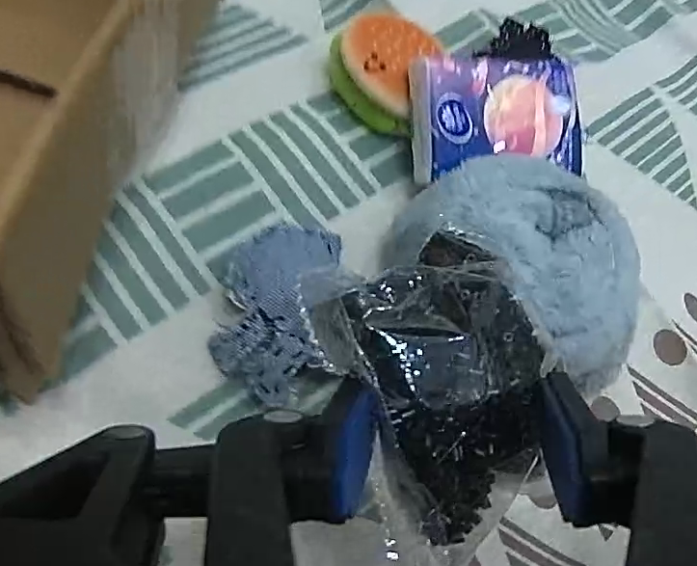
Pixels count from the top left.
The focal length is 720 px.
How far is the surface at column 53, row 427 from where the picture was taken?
about 20.8 cm
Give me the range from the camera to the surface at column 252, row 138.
about 27.9 cm
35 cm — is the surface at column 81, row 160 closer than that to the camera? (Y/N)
Y
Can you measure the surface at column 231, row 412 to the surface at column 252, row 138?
about 11.0 cm
